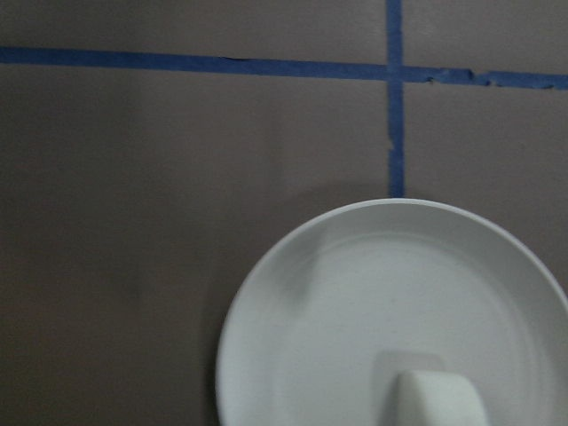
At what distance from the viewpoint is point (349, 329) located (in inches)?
10.49

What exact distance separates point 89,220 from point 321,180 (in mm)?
156

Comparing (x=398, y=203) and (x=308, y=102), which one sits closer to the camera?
(x=398, y=203)

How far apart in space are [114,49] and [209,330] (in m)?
0.20

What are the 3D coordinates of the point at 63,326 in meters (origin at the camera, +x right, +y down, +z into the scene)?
(-0.144, 0.072, 0.269)

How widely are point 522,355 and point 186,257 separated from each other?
0.23 m

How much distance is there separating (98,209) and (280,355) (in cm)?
15.2

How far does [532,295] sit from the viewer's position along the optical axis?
0.869ft

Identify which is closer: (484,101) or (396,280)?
(396,280)

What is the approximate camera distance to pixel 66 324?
0.27 metres

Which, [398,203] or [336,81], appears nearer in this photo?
[398,203]

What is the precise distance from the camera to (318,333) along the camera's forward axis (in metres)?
0.27

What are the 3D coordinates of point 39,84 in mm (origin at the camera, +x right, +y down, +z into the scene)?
(-163, -87, 274)

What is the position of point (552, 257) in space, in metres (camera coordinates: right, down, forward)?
(0.183, 0.029, 0.280)

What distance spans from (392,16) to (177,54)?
5.95 inches

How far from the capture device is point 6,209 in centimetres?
27.2

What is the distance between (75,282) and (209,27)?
19.2cm

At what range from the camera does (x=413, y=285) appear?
0.27 meters

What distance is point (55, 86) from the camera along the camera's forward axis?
0.27 m

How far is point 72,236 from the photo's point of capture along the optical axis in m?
0.27

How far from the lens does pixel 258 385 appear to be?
257 millimetres
